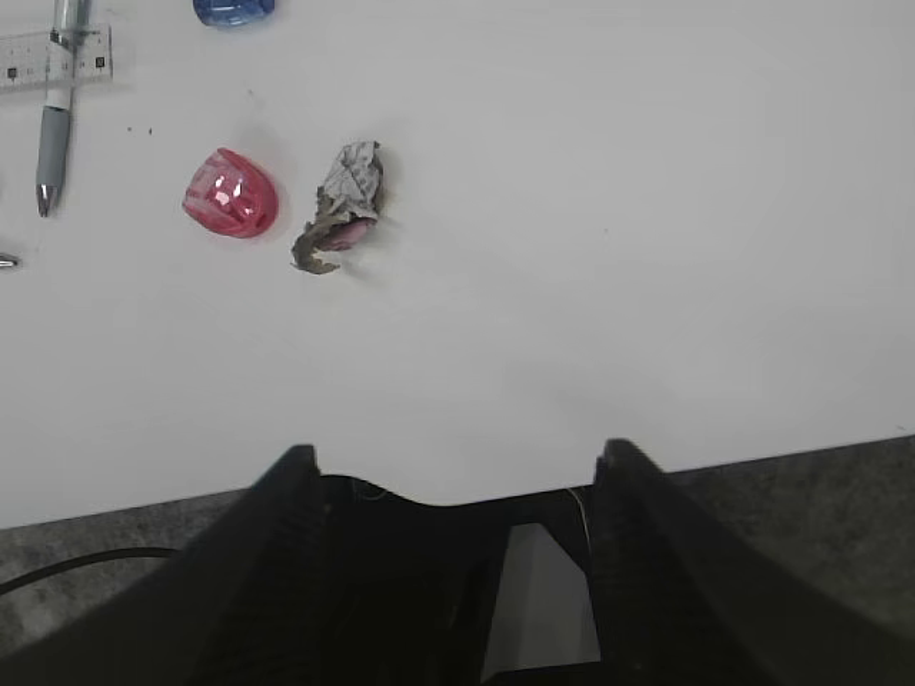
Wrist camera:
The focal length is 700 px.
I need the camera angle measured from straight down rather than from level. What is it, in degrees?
10
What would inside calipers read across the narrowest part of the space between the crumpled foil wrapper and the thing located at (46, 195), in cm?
14
